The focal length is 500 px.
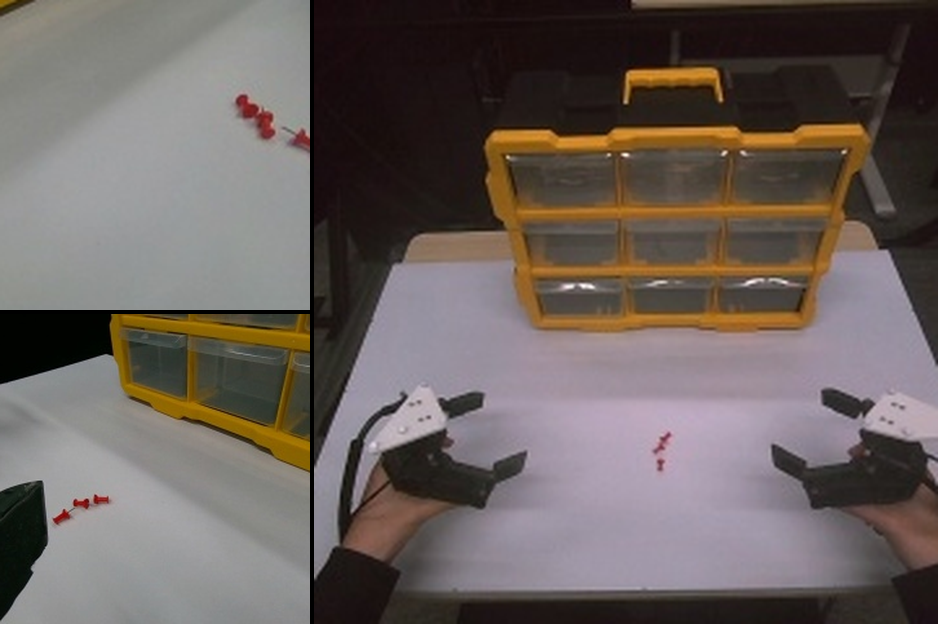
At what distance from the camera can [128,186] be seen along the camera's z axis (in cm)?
23.3

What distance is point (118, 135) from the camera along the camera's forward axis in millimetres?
258

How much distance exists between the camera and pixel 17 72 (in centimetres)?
28.8

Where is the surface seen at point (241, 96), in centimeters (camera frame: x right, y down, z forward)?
(4.6, -3.2, 28.5)

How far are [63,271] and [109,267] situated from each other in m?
0.018

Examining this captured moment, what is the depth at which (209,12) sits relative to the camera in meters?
0.374

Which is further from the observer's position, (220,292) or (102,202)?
(102,202)

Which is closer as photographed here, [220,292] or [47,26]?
[220,292]

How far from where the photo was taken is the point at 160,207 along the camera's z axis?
0.744 feet

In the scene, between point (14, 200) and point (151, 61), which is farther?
point (151, 61)

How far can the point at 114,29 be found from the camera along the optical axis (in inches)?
13.41

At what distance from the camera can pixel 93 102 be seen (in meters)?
0.276

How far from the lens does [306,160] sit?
0.265 m

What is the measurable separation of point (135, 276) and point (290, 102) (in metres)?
0.154

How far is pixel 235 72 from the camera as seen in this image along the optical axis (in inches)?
12.51

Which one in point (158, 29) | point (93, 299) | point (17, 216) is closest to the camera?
point (93, 299)

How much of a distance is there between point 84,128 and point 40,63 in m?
0.066

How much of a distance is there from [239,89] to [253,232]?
109mm

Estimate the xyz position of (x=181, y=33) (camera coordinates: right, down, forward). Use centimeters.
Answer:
(1.7, -8.2, 34.6)

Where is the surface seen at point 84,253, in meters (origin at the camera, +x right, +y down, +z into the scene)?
(-0.029, 0.040, 0.202)

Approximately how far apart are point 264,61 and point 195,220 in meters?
0.149

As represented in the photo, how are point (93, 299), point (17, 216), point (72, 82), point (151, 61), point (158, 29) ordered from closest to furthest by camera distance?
point (93, 299), point (17, 216), point (72, 82), point (151, 61), point (158, 29)

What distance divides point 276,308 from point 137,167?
8.7 centimetres
